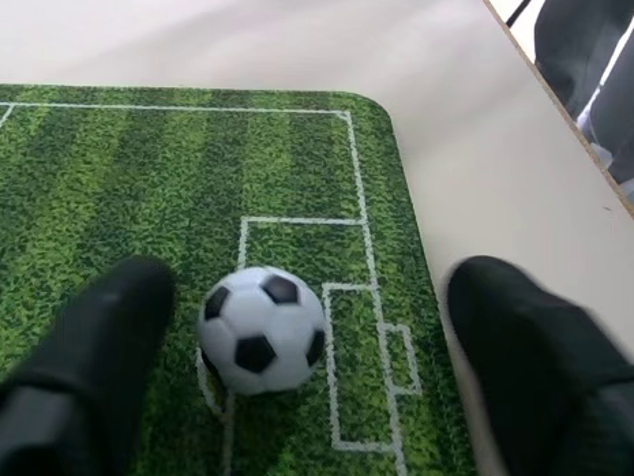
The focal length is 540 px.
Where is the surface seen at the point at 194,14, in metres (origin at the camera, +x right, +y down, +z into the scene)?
(-0.052, -0.095, 0.226)

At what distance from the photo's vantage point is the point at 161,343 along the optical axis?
3.96 inches

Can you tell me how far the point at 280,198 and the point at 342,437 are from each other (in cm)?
6.6

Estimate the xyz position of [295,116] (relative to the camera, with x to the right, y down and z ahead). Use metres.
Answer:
(-0.007, -0.038, 0.168)

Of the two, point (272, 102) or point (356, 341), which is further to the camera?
point (272, 102)

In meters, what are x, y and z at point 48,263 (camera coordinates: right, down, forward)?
(-0.062, 0.006, 0.118)

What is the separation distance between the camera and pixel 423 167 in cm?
15.3

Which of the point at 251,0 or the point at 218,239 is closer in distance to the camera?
the point at 218,239

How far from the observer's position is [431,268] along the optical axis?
0.125m

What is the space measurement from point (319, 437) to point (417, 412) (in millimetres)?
19

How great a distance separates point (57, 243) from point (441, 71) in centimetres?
14.2

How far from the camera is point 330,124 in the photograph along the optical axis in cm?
16.6

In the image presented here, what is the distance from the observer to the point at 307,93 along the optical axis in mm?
180

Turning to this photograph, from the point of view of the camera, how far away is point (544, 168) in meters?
0.156

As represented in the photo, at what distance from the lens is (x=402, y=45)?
21.2cm

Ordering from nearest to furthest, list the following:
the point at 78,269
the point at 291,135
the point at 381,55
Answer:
the point at 78,269
the point at 291,135
the point at 381,55

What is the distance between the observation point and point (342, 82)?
188 mm

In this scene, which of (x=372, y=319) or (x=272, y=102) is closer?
(x=372, y=319)

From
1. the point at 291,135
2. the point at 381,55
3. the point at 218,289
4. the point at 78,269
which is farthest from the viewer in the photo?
the point at 381,55

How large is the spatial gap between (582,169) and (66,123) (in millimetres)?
153

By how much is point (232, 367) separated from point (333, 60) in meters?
0.142

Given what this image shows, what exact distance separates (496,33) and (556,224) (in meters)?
0.116

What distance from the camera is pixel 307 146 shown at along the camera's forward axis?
15.7cm
